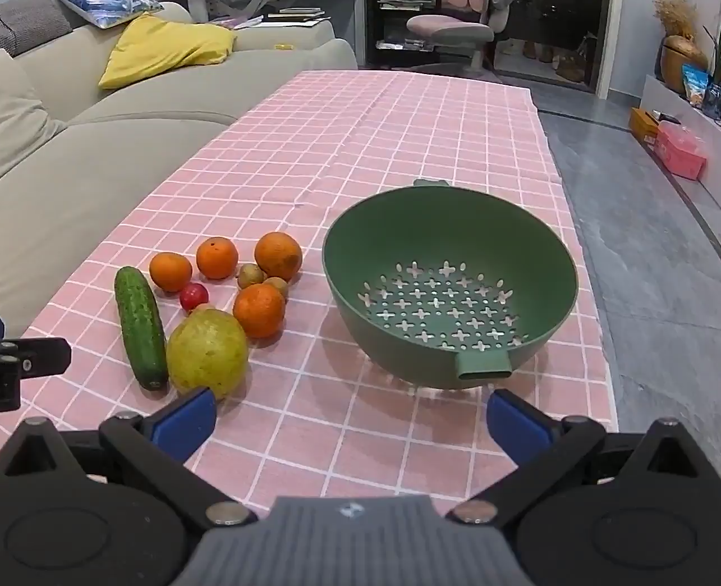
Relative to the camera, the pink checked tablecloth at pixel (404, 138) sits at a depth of 66 centimetres.
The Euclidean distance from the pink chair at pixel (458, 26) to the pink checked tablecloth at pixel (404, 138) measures 169 centimetres.
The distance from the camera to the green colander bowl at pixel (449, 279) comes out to 41 centimetres.
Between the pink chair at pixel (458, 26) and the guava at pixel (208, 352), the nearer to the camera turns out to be the guava.
